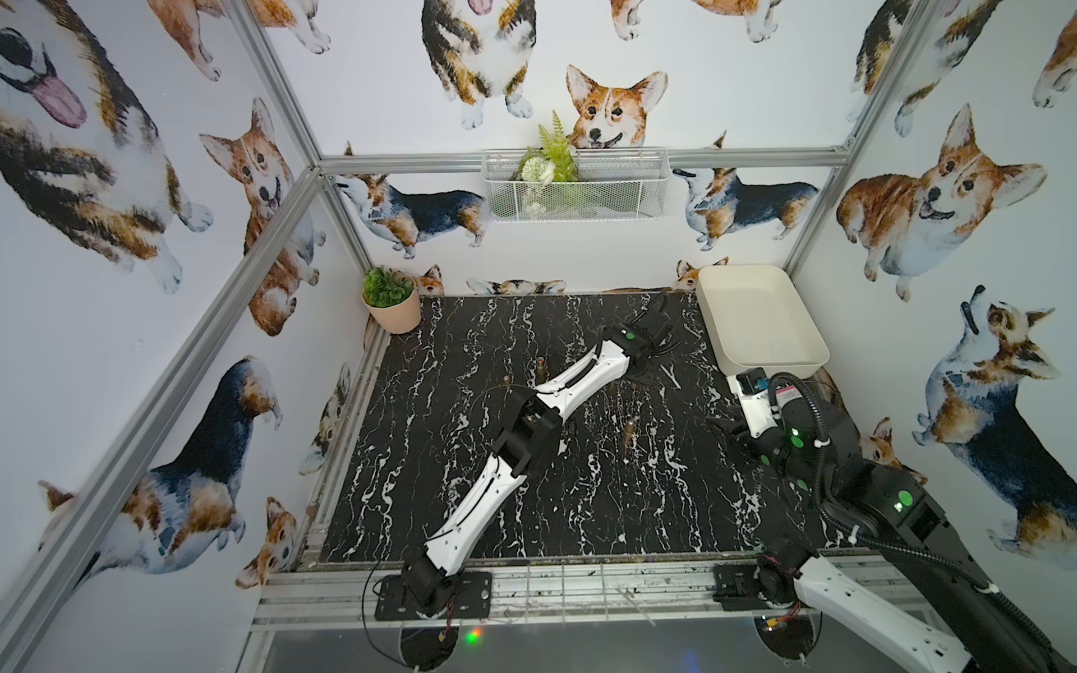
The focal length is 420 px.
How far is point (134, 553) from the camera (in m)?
0.530
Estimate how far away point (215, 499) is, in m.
0.657
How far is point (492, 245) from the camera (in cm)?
115.2
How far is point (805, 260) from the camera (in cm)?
115.4
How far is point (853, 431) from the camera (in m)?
0.472
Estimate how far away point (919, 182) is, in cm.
80.2
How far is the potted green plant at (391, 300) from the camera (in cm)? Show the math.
Edge pixels: (391, 269), (391, 332)
Actual span ≈ 16.9 cm
Span in the image = 332 - 269 = 63 px
Depth = focal length × actual span / span in the image = 420 × 16.9 / 63 = 112.7 cm
